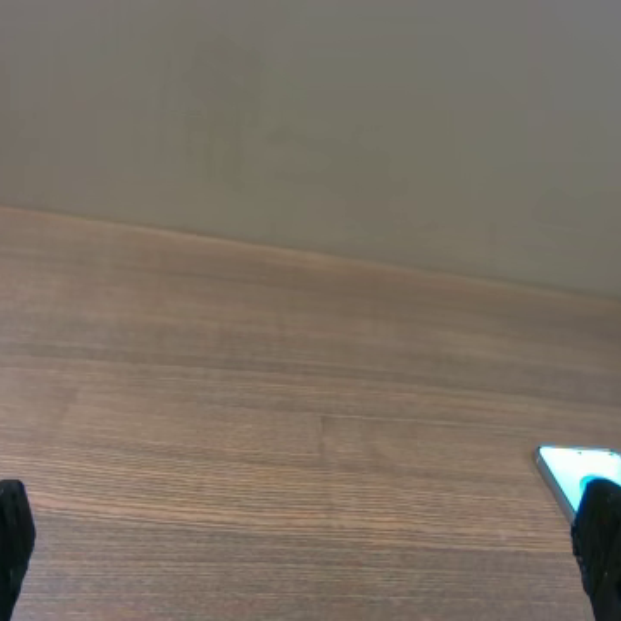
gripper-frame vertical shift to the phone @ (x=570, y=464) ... 20 cm down
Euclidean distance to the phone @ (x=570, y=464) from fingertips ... 36 cm
